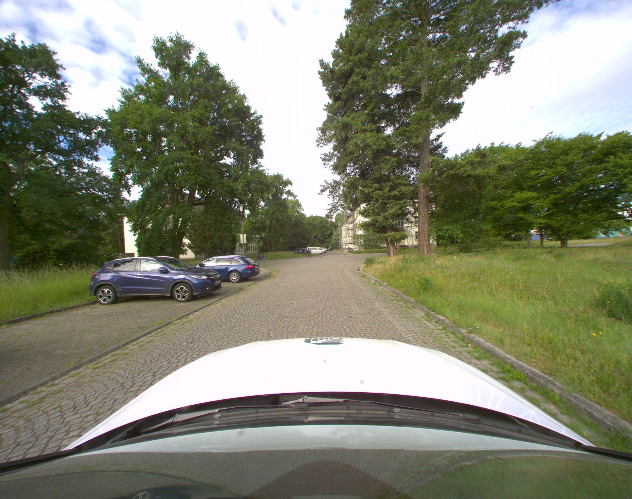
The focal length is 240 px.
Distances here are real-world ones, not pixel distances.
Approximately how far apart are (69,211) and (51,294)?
746 inches

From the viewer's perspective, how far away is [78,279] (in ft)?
29.6

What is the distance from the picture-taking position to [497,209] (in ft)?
95.5

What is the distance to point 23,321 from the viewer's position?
6305 millimetres

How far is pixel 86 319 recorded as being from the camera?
6.33m

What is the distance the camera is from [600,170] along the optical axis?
69.2ft

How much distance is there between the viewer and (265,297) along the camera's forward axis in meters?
8.01

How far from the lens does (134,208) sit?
93.6 feet

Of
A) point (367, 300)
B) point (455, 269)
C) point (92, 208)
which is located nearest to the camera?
point (367, 300)

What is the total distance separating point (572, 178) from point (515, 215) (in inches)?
232

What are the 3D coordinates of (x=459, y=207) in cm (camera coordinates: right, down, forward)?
(1136, -326, 1931)

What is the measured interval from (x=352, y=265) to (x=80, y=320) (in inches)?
647

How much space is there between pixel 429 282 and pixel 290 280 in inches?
292

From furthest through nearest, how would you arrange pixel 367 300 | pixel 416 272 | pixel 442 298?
pixel 416 272, pixel 367 300, pixel 442 298

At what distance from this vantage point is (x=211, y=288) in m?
8.58

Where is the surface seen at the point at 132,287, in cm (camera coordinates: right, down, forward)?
(-640, 132, 804)

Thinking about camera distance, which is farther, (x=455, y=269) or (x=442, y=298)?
(x=455, y=269)

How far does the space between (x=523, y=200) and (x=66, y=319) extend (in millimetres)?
33286

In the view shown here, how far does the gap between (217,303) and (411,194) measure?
58.5ft

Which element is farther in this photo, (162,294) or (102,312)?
(162,294)

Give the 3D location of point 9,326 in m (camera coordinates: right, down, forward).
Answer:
(-7.80, 1.95, 5.93)

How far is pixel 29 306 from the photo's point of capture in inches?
272

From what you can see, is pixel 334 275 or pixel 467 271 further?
pixel 334 275
